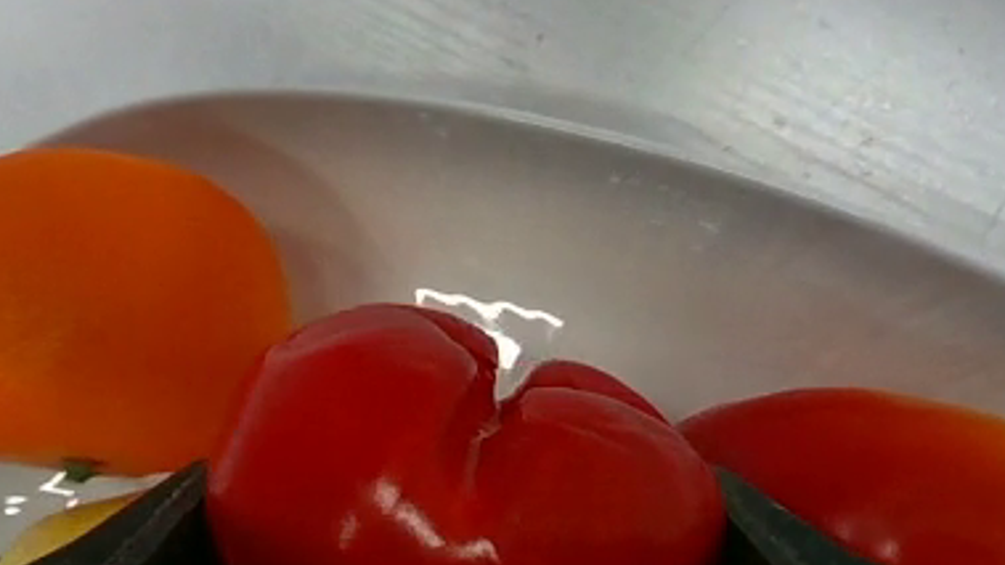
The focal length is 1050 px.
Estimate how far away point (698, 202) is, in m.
0.198
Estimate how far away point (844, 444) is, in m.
0.155
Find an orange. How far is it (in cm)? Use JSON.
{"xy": [75, 303], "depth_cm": 17.5}
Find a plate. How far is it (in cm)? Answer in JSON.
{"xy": [669, 271], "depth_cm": 20.2}
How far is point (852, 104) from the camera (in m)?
0.201
